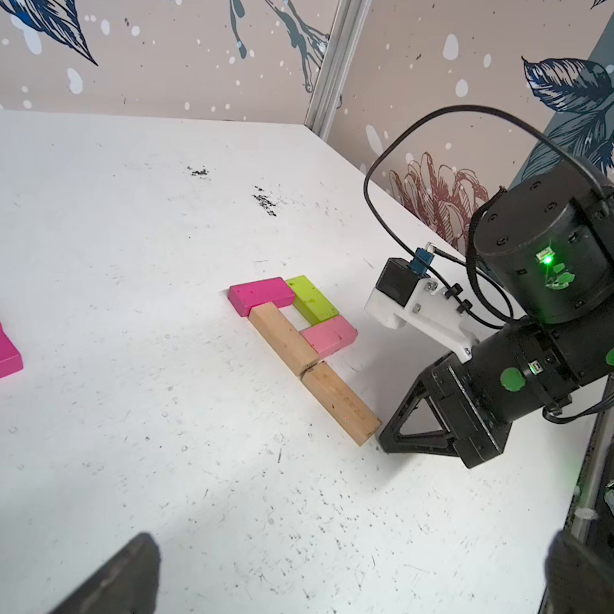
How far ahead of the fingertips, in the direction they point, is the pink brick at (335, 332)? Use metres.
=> 0.290 m
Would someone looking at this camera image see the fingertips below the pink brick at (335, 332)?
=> Yes
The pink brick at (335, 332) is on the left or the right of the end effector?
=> Left
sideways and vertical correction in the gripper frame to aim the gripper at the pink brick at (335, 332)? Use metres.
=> Left: 0.014 m and down: 0.097 m
